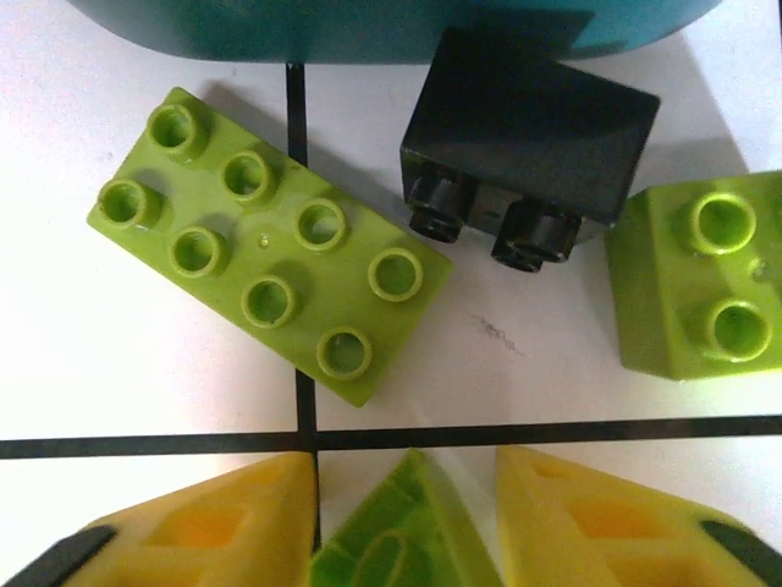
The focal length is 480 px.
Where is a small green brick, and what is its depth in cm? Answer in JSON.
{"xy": [310, 272], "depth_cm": 8.6}
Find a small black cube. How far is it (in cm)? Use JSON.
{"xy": [522, 146], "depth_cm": 6.6}
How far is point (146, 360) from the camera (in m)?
0.10
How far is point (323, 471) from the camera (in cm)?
9.5
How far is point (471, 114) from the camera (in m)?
0.07
